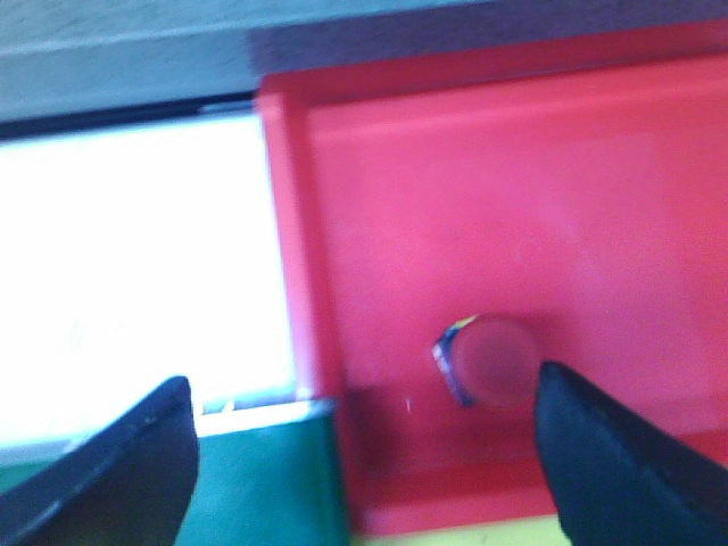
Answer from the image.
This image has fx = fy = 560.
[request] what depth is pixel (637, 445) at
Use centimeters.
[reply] 8.1 centimeters
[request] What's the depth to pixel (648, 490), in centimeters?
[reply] 7.4 centimeters
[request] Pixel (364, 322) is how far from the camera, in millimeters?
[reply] 306 millimeters
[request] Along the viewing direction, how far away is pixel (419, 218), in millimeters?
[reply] 317 millimeters
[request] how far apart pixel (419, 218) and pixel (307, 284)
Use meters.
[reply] 0.079 meters
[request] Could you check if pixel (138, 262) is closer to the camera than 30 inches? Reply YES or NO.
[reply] YES
